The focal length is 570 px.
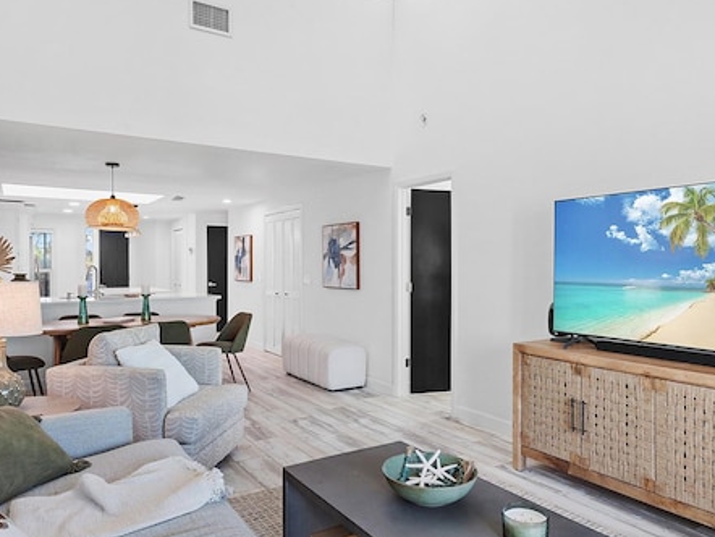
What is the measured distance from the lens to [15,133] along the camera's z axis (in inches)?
157

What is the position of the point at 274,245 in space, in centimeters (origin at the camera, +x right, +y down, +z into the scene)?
(-119, -34, 813)

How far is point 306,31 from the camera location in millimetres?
4820

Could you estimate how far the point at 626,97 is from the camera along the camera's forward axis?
343 cm

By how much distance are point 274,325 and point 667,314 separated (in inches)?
237

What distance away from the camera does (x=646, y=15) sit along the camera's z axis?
10.9 feet

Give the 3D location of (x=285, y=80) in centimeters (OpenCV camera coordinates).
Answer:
(-60, -156, 471)

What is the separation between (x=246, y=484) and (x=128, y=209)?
3.39 m

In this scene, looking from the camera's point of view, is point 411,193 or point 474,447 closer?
point 474,447

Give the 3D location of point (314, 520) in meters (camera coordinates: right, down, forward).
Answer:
(-0.18, 1.08, 2.45)

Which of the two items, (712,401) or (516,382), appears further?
(516,382)

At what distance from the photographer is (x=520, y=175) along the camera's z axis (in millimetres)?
4090

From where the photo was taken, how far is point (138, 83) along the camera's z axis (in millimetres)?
4046

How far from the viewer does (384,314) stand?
5.59 metres

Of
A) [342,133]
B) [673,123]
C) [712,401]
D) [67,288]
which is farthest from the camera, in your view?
[67,288]

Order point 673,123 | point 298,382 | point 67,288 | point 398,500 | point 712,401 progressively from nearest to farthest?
point 398,500 → point 712,401 → point 673,123 → point 298,382 → point 67,288

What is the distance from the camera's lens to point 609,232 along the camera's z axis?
317 cm

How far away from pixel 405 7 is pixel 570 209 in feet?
9.39

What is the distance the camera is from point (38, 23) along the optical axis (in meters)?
3.68

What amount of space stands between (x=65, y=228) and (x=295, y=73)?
358 inches

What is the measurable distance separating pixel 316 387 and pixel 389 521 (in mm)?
4041

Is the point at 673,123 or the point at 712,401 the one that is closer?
the point at 712,401

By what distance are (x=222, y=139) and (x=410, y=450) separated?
301cm
